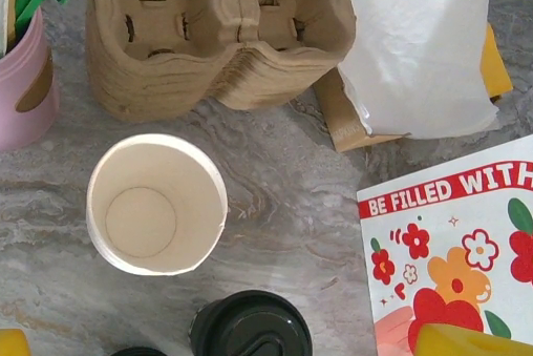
<question>If the gripper drifted off the brown pulp cup carrier and ended up over the pink cup, which way did it drift, left or right?</question>
<answer>left</answer>
<question>If the pink cup were moved to the opposite side of the gripper, would it then be to the right of the gripper from the camera's view?</question>
<answer>yes</answer>
